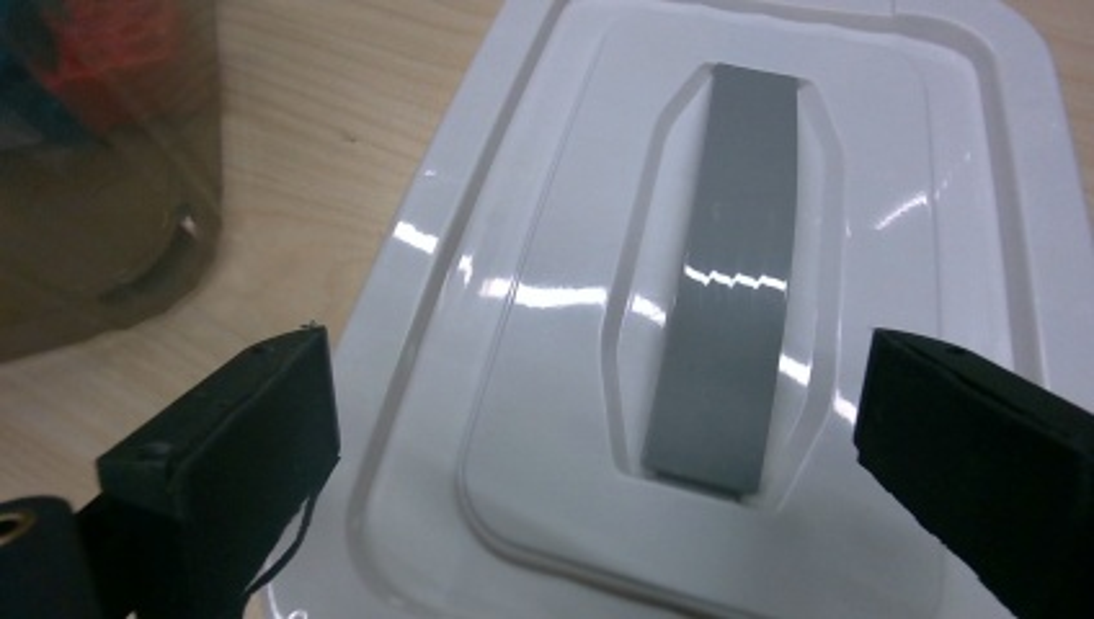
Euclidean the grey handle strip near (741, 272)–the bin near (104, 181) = 185 millimetres
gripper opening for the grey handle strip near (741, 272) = 24 millimetres
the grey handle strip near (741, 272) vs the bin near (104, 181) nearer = the grey handle strip
